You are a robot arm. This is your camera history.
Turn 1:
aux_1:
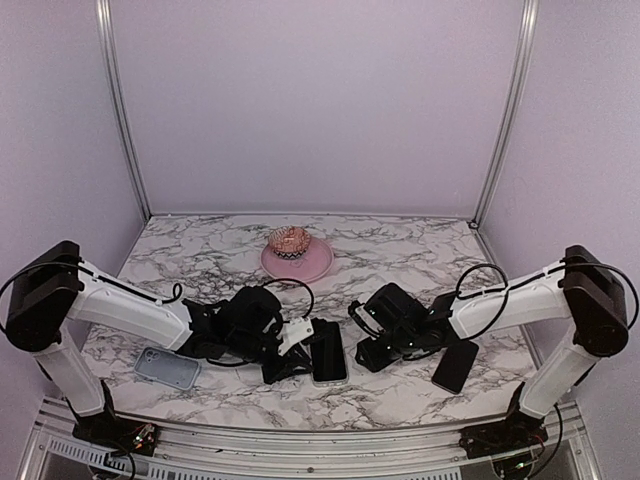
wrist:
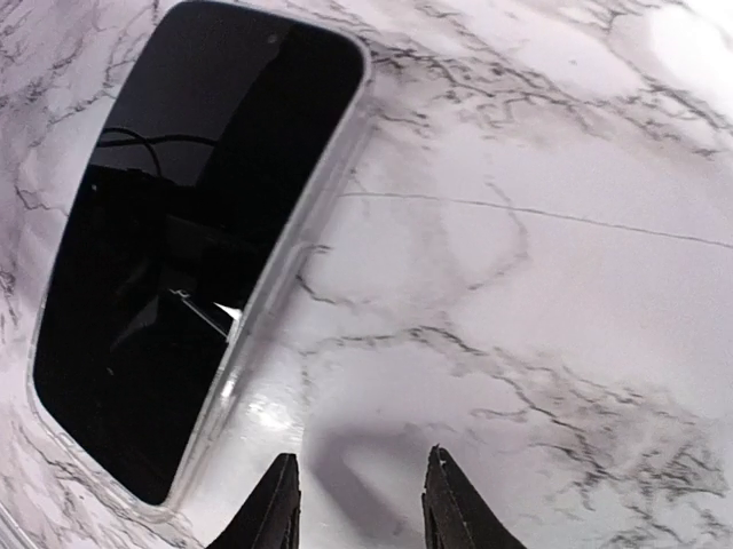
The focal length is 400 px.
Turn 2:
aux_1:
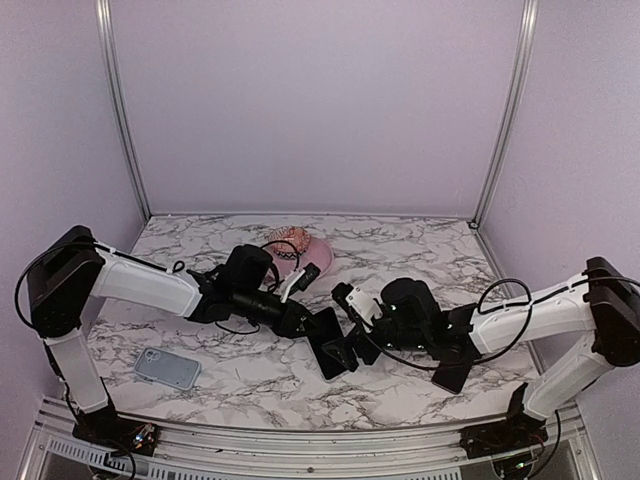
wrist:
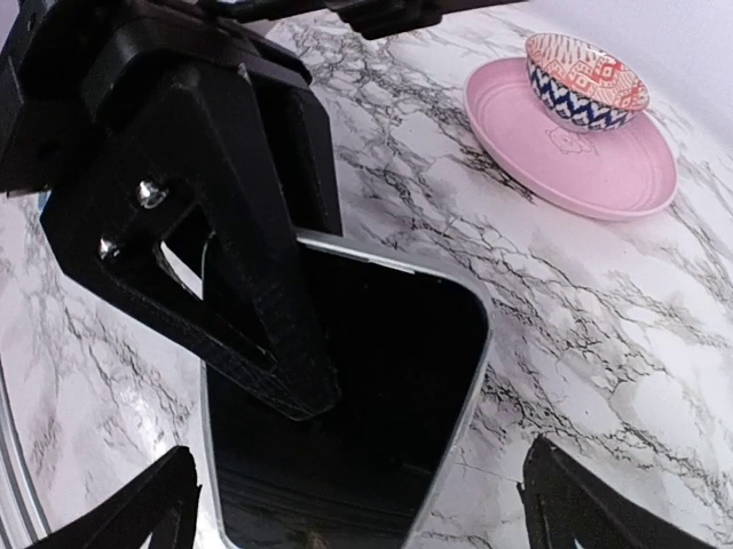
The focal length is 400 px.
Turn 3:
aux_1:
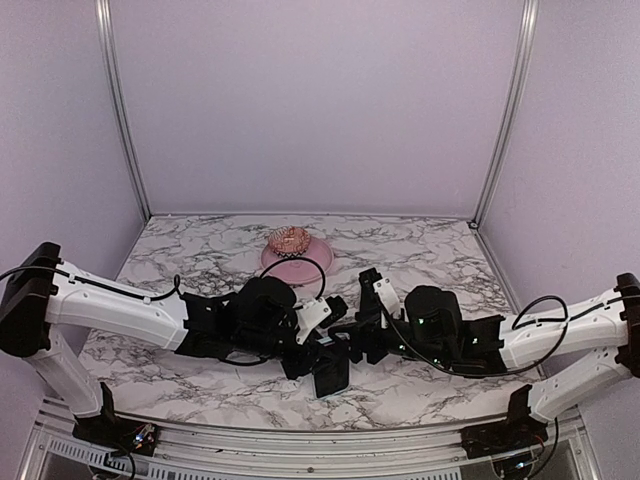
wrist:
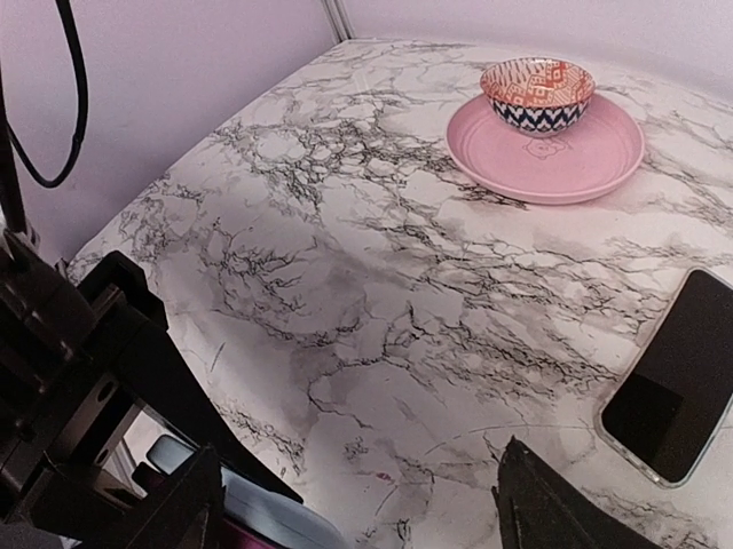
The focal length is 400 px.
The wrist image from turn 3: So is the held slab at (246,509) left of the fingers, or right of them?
left

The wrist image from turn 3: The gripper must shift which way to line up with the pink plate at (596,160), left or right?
right

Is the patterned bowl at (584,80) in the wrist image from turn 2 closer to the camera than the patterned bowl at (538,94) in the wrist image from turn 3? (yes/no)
Yes.

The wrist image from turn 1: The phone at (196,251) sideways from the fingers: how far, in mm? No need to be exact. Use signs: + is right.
-40

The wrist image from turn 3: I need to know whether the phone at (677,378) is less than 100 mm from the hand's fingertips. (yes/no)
No.

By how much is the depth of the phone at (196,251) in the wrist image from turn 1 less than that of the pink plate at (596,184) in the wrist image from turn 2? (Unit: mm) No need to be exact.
175

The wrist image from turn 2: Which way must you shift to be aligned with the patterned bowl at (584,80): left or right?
right

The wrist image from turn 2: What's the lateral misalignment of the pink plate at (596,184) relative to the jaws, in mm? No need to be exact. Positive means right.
+187

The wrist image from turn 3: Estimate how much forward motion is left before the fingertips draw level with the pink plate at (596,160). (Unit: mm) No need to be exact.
267

